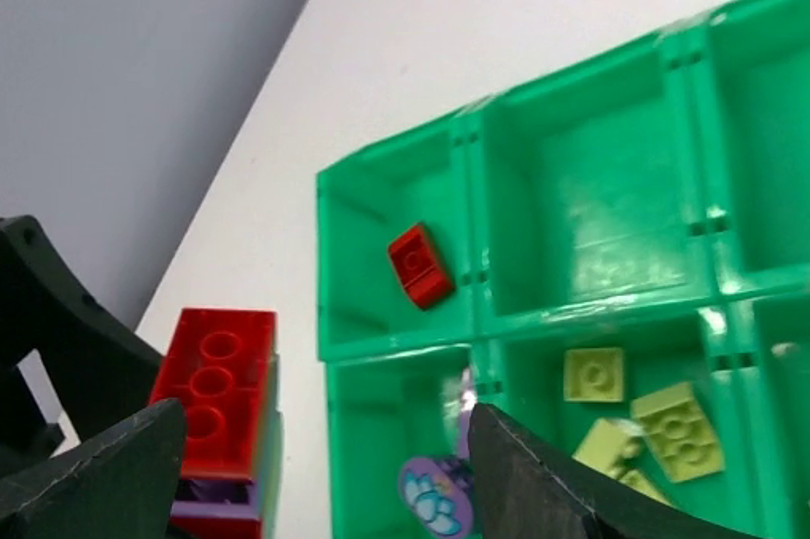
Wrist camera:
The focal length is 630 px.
forward gap from fingertips along the gripper's pointing direction to the purple lego located at 435,484 (mm): 110
the red lego located at 424,277 lateral offset from jaws (mm): right 59
lateral correction for the purple lego located at 435,484: right
the red lego located at 424,277 distance along gripper axis (mm): 241
